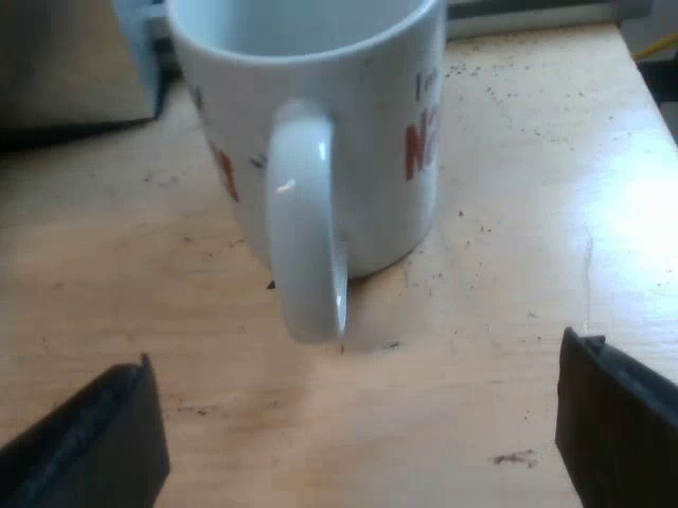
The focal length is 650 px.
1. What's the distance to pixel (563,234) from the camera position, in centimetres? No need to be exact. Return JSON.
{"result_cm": 24}
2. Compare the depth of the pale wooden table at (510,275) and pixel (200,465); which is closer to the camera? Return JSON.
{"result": "pixel (200,465)"}
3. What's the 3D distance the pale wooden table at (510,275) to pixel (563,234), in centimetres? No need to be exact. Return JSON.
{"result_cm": 3}
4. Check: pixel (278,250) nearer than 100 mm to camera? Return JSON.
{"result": false}
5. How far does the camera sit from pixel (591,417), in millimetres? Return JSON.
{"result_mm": 101}
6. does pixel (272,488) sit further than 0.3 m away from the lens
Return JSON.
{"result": false}
